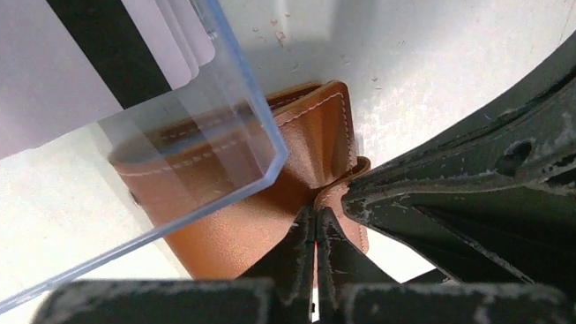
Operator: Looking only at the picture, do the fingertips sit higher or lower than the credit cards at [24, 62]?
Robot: lower
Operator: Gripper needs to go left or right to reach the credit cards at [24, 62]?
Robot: left
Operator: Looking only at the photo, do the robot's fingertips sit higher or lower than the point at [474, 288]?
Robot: higher
